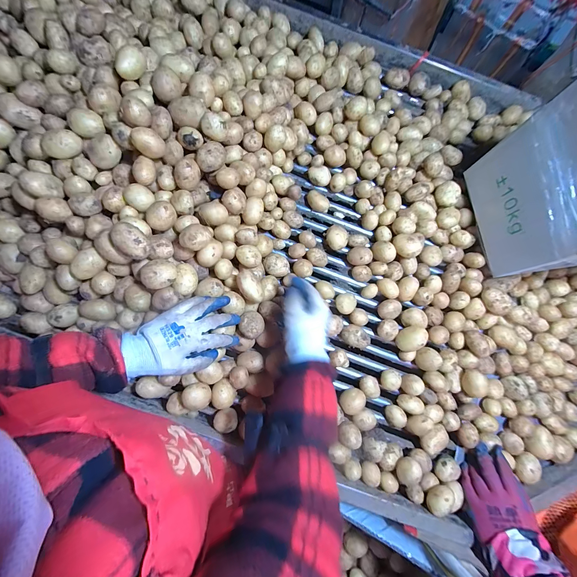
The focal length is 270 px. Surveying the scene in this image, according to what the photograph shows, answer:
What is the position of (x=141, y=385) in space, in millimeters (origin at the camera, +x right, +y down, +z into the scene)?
(-255, 168, 473)

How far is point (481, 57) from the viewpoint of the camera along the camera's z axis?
0.939 metres

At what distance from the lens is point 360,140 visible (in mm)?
620

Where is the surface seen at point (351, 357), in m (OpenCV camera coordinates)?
(0.130, 0.142, 0.564)

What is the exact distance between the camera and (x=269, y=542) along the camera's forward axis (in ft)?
0.816

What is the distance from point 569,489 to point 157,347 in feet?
2.465

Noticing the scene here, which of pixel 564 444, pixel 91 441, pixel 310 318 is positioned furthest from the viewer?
pixel 564 444

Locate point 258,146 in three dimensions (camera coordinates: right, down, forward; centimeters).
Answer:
(-6.2, -29.1, 56.1)

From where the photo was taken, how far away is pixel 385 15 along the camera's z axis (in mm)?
858

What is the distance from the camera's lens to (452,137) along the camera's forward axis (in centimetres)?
65.7

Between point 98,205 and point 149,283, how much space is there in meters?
0.173

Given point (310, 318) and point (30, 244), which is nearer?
point (310, 318)

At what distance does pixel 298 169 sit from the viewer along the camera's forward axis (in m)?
0.633

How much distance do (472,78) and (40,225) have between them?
993 mm

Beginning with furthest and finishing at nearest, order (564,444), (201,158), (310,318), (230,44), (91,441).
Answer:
1. (230,44)
2. (564,444)
3. (201,158)
4. (310,318)
5. (91,441)

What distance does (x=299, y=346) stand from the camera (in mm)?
414

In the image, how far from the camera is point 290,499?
0.965 ft

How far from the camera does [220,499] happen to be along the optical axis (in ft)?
1.270

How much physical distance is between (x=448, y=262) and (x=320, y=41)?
0.604 metres

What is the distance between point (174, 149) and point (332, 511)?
0.577 metres

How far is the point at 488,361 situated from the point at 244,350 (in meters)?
0.490

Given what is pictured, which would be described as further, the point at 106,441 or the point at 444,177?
the point at 444,177
